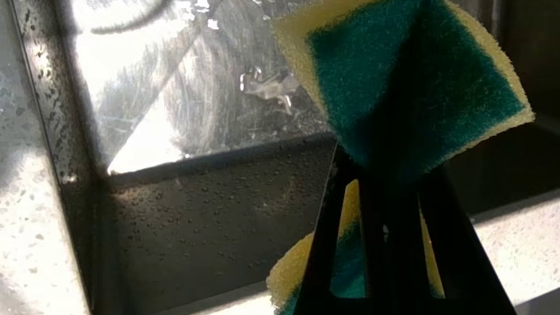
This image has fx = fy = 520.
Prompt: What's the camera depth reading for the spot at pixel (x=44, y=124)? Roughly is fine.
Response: 276 millimeters

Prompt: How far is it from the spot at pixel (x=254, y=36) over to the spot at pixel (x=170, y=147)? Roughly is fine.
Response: 138 millimeters

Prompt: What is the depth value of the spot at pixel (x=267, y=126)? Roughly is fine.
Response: 546 millimeters

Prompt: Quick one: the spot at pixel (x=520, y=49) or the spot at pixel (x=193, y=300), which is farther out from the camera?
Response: The spot at pixel (x=520, y=49)

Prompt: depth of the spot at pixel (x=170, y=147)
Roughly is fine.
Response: 510 millimeters

